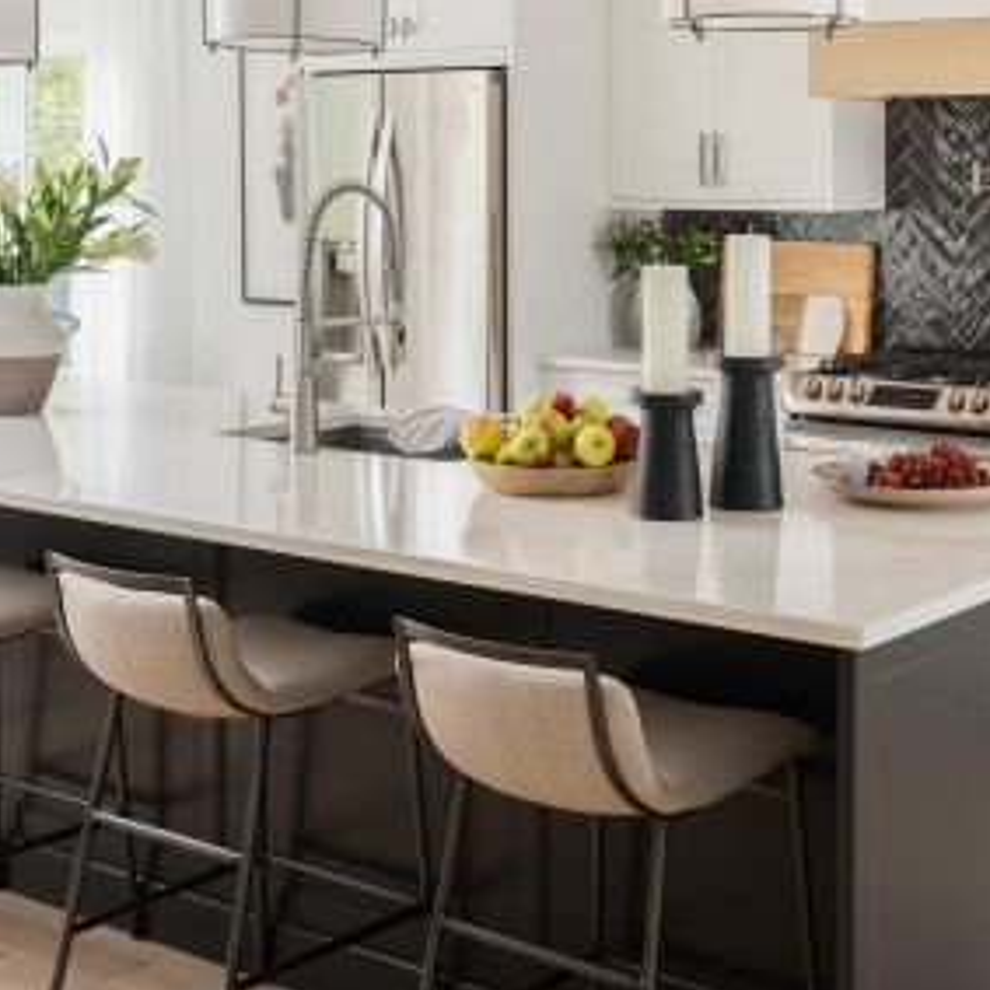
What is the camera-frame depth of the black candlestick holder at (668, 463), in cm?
301.4
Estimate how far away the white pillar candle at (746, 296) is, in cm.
306.1
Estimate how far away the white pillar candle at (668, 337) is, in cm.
302.7
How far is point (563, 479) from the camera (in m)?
3.199
